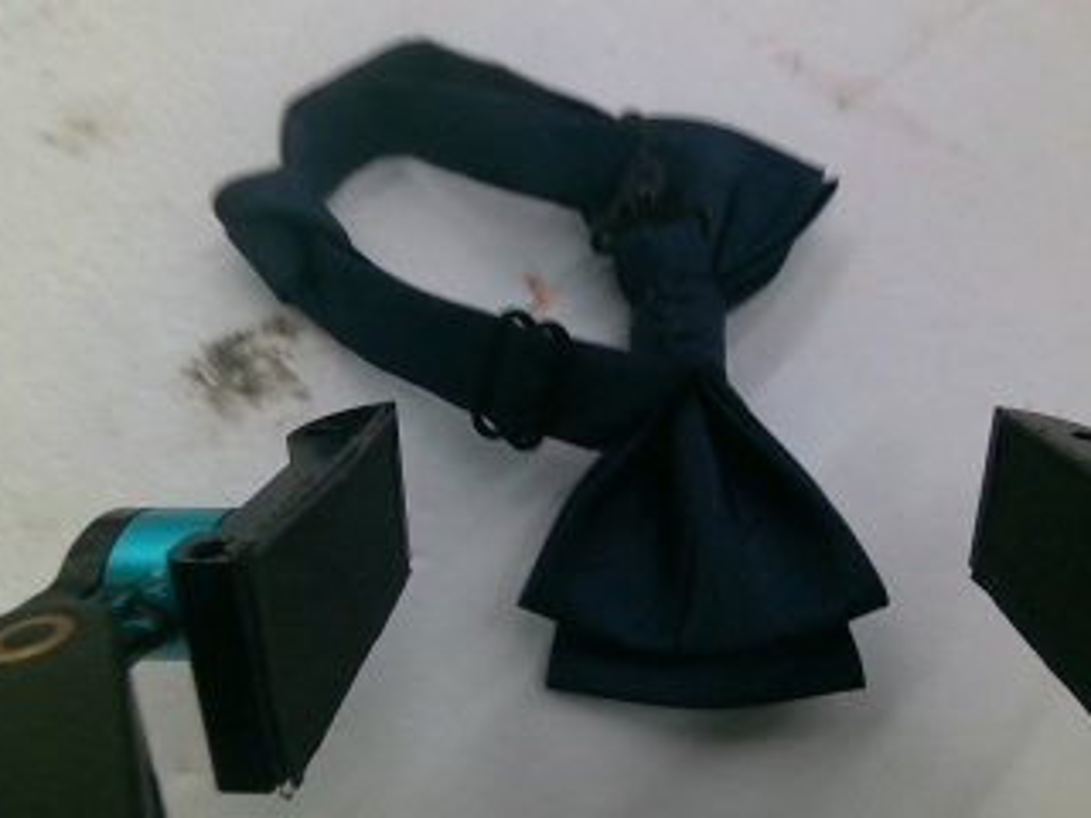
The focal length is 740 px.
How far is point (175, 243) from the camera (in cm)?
14.9
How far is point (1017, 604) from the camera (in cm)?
9.2
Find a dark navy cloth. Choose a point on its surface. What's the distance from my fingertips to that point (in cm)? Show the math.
Where the fingertips would meet: at (680, 458), depth ≈ 11.4 cm
Dark navy cloth: at (704, 581), depth ≈ 11.6 cm
Forward = object depth − fingertip depth = 11.6 − 11.4 = 0.2 cm
Right of the fingertips ≈ 0.4 cm
Down from the fingertips ≈ 2.0 cm
Total distance = √(forward² + right² + down²) = √(0.2² + 0.4² + 2.0²) = 2.0 cm
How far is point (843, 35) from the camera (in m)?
0.19
